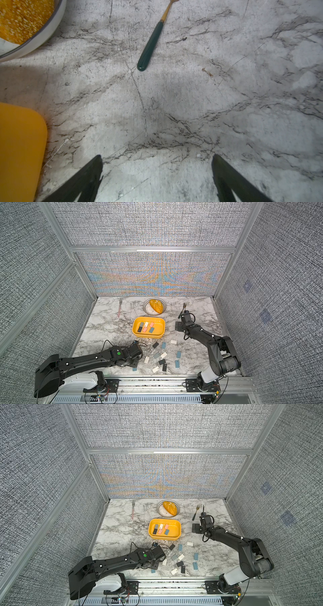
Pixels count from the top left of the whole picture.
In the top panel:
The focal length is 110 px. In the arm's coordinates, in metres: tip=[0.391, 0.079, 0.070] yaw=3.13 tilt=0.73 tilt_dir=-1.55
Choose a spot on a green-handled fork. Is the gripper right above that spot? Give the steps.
Green-handled fork: at (150, 47)
Spot straight below the gripper: (159, 151)
Offset right in the picture ≈ -0.014 m
Offset up in the picture ≈ 0.141 m
Picture right, in the arm's axes = (cos(yaw), sin(yaw)) = (cos(3.13), sin(3.13)) = (-1.000, 0.012)
Picture up, in the arm's axes = (-sin(yaw), cos(yaw)) = (-0.012, -1.000)
Move = offset right · picture right + offset up · picture up = -0.014 · (-1.000, 0.012) + 0.141 · (-0.012, -1.000) = (0.012, -0.141) m
Target = tip + move = (0.391, 0.079) + (0.012, -0.141) = (0.403, -0.062) m
Distance to move = √(0.012² + (-0.141)²) = 0.142 m
Lined up (within 0.02 m)? 0.142 ≥ 0.02, so no
